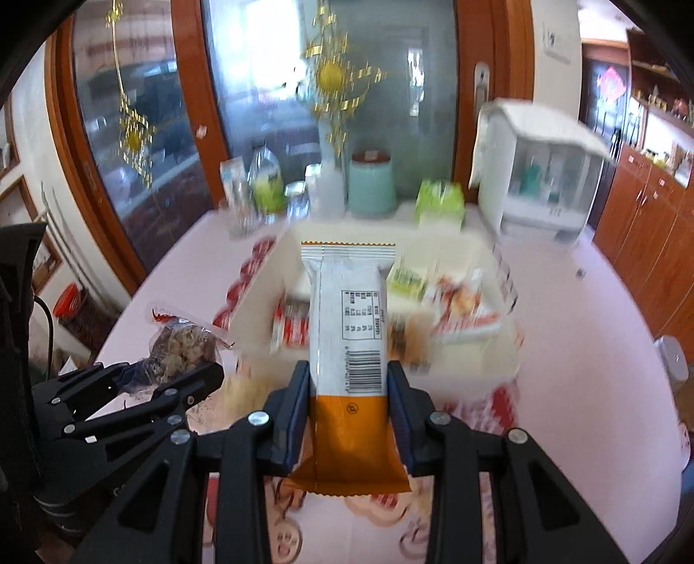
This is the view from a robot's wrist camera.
Prompt: Which of these is closer to the viewer: pixel (384, 199) or pixel (195, 368)? Tell me briefly.
Response: Looks like pixel (195, 368).

Prompt: depth of the white-and-orange bar seen at (347, 329)
Tell me briefly.
Response: About 11.5 cm.

Prompt: Pixel (564, 351) and pixel (238, 260): which one is nearer to the camera? Tell me briefly.
Response: Pixel (564, 351), it seems.

Prompt: Quick sanity check: pixel (224, 223) more than 90 cm out from the camera? Return a boolean.
Response: False

Prompt: Taking 20 cm as the threshold, is pixel (342, 423) beyond it from the camera? Return a boolean.
Response: False

Prompt: Pixel (322, 473) is how far from the camera? Tell me briefly.
Response: I'd estimate 8.9 cm.

